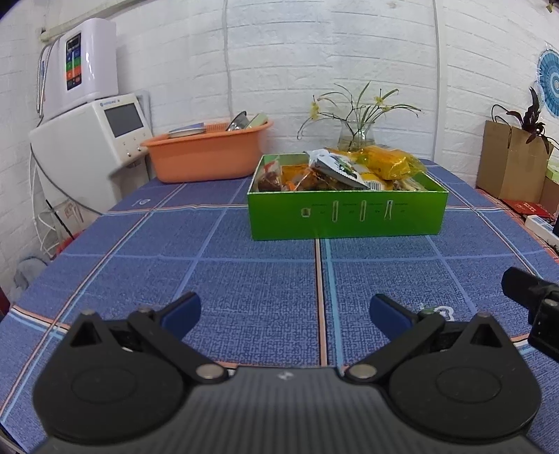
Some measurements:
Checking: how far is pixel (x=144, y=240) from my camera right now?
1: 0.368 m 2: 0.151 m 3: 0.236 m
1

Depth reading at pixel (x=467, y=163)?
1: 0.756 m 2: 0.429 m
1

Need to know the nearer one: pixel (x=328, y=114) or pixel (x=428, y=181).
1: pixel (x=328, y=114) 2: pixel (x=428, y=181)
2

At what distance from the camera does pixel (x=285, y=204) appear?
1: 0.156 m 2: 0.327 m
2

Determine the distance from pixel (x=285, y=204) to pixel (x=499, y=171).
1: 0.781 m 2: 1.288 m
1

